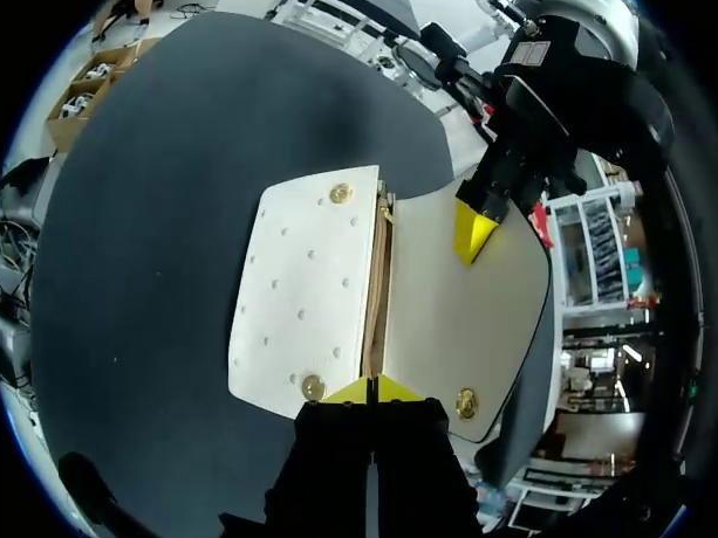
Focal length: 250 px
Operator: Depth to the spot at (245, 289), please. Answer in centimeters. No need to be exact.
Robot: approx. 21 cm
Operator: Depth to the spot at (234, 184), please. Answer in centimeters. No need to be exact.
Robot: approx. 25 cm
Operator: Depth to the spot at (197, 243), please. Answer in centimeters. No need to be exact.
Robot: approx. 22 cm
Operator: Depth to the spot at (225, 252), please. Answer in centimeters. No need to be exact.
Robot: approx. 23 cm
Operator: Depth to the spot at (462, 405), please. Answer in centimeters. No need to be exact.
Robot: approx. 12 cm
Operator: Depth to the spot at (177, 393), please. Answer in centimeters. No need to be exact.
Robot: approx. 17 cm
